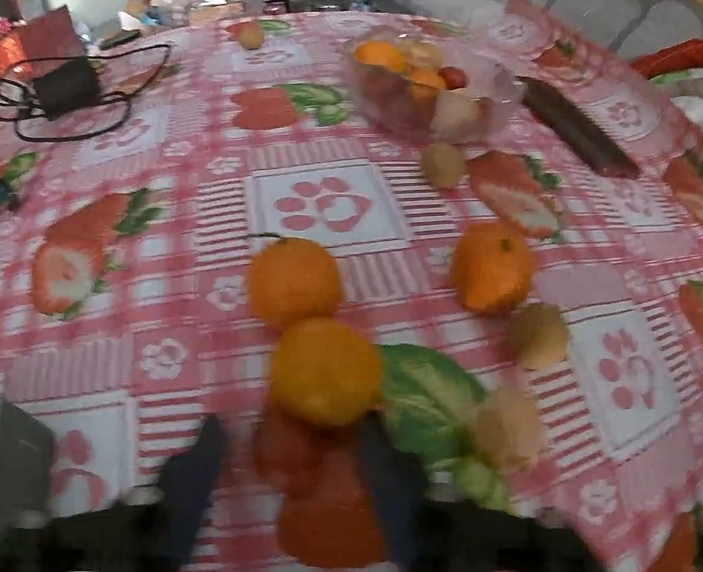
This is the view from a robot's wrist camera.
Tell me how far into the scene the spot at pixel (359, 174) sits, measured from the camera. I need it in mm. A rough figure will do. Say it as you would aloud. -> Two hundred eight millimetres
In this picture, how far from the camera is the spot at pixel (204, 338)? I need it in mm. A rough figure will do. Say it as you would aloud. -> One hundred thirty-nine millimetres
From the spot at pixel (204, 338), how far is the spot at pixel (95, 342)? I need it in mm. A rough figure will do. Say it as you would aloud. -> Fifty-one millimetres
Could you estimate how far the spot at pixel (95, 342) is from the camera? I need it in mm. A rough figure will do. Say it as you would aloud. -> One hundred thirty-two millimetres
